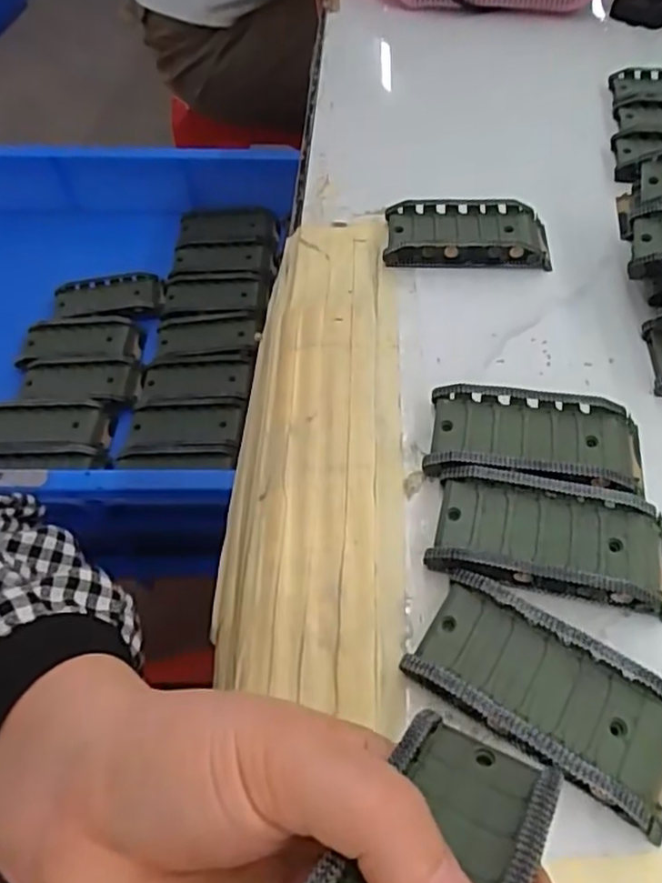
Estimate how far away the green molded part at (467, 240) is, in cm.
39.8
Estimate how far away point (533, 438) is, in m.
0.294
